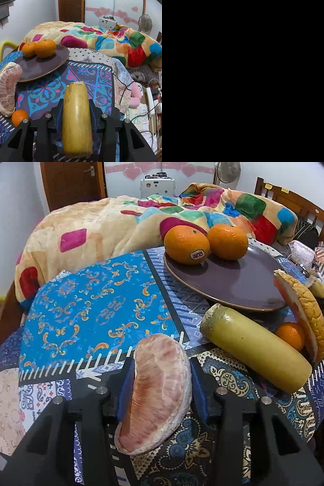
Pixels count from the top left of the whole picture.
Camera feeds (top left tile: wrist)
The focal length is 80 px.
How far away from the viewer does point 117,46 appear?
40.1cm

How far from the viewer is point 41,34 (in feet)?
1.598

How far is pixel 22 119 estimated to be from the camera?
0.260ft

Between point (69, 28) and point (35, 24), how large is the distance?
55.50 inches

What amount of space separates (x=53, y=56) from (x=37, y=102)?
0.148m

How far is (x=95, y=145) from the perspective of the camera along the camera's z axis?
0.272 ft

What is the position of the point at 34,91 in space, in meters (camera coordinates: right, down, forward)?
(-0.096, 0.022, 0.139)

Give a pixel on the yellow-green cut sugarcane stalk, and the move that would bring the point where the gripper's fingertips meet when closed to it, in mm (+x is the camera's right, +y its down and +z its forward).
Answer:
(77,119), offset (4, 5, -48)

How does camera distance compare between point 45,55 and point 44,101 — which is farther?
point 45,55

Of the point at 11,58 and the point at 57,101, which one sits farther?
the point at 11,58

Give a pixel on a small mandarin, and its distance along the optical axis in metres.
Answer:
(19, 117), 0.078 metres

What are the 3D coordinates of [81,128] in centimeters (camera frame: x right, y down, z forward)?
(0.1, 5.3, 7.4)

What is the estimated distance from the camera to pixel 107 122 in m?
0.067

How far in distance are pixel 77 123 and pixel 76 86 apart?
5.3 cm

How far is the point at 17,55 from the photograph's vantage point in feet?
0.834

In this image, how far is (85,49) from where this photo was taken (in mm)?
235

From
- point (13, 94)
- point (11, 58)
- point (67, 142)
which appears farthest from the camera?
point (11, 58)

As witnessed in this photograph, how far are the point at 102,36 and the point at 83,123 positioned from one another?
534 millimetres

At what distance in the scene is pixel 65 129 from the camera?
0.075 metres
